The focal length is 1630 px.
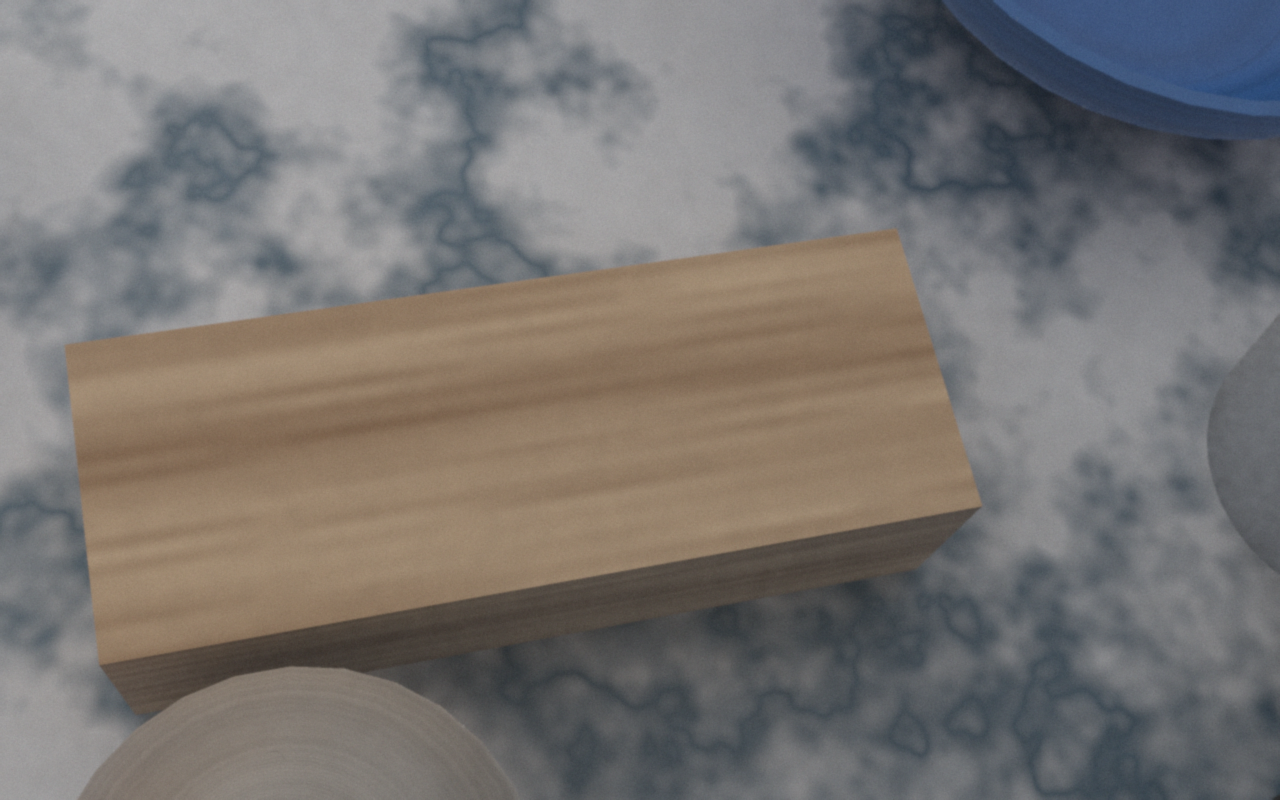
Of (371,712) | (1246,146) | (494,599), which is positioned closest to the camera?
(371,712)

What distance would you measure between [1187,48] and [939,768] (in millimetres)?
158

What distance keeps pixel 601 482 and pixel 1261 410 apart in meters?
0.117

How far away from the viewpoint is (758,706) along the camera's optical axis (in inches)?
10.77

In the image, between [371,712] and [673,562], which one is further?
[673,562]

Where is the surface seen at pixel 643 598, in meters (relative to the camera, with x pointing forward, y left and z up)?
(0.262, -0.001, -0.032)

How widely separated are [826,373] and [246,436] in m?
0.090

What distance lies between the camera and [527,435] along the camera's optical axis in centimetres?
24.8

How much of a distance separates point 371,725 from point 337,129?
135 mm

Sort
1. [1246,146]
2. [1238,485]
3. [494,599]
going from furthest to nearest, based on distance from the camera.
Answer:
[1246,146]
[1238,485]
[494,599]

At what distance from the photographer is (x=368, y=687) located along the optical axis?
0.216 meters

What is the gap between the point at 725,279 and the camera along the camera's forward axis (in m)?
0.263

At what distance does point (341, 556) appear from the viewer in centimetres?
23.7

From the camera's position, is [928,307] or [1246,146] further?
[1246,146]

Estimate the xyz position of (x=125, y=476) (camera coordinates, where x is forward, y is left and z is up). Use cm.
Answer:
(23.7, 7.5, -1.1)

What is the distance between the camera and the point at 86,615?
0.264 meters

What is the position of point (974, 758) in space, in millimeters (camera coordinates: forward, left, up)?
(275, -56, -60)

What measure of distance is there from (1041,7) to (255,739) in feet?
0.722

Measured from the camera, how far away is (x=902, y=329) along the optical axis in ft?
0.867

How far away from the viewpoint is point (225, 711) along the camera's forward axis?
207mm

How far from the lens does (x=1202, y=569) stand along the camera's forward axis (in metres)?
0.294

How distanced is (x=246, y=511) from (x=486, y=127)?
102 millimetres
